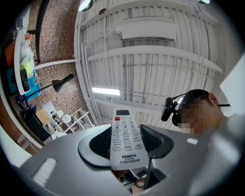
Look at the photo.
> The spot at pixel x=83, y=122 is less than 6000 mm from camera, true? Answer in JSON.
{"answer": true}
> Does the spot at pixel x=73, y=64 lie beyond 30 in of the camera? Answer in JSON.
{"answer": true}
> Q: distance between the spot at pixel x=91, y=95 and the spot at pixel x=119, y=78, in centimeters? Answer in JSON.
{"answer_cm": 162.4}
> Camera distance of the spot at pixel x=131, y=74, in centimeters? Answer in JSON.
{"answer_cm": 189.2}
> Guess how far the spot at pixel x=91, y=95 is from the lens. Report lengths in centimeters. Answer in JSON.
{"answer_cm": 255.3}
